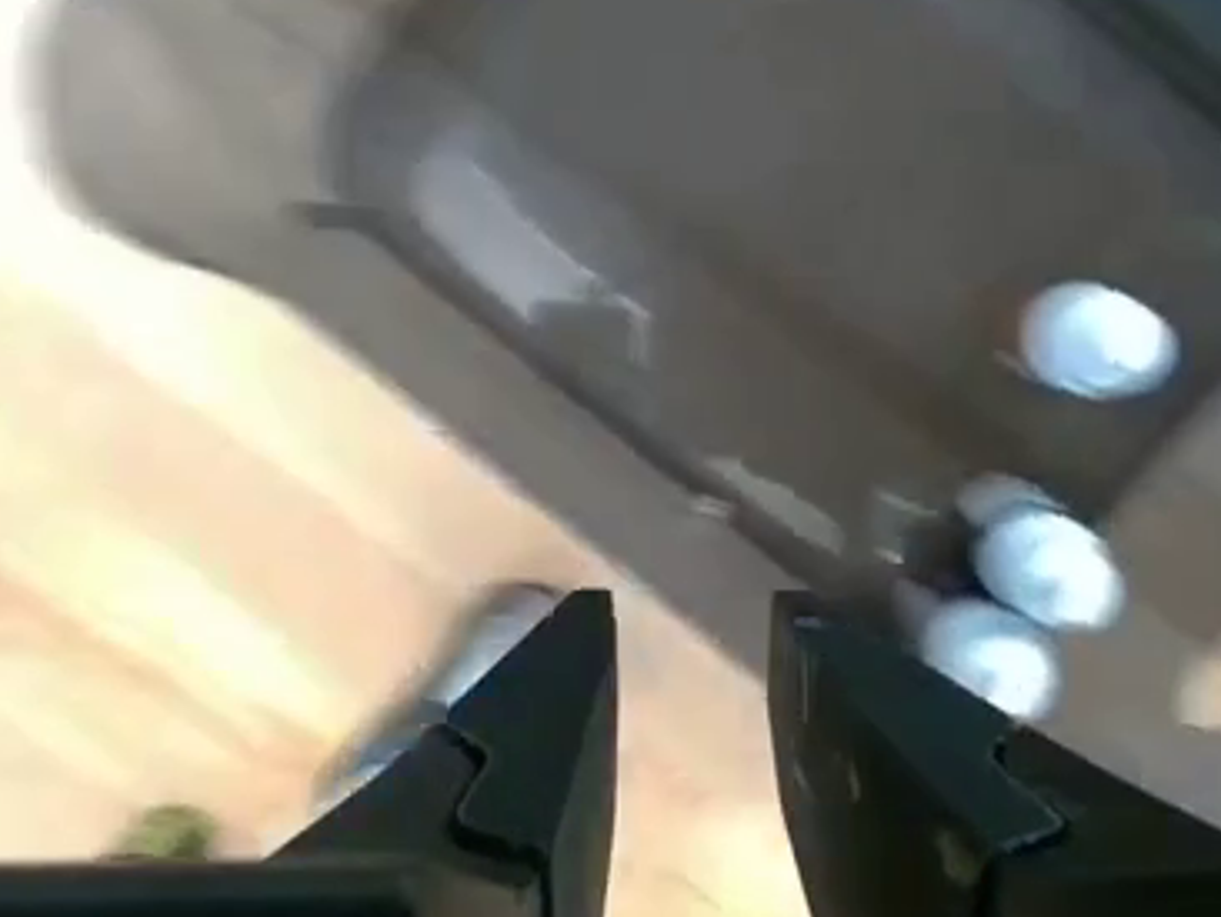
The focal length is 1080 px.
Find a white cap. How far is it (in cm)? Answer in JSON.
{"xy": [1095, 338], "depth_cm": 16.8}
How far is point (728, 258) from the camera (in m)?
0.214
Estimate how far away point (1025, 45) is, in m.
0.201
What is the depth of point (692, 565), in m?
0.224
